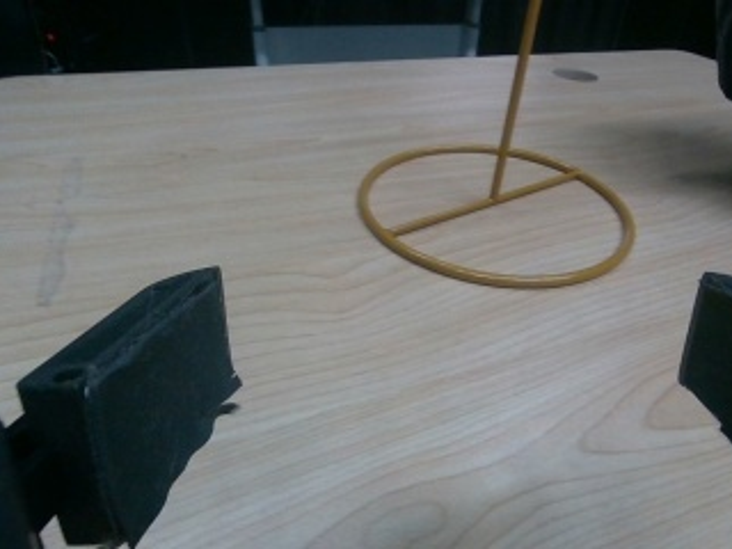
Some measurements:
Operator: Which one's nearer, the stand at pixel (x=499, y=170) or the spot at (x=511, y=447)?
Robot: The spot at (x=511, y=447) is closer.
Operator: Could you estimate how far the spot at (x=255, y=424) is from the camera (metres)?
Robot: Estimated at 0.172 m.
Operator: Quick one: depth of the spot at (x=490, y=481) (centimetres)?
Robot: Looks like 15.3 cm.
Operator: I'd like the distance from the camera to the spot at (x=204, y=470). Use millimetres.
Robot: It's 158 mm away.
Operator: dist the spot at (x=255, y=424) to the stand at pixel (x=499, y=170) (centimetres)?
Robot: It's about 18.8 cm.
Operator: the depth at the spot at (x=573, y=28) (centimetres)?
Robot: 239.2 cm or so.
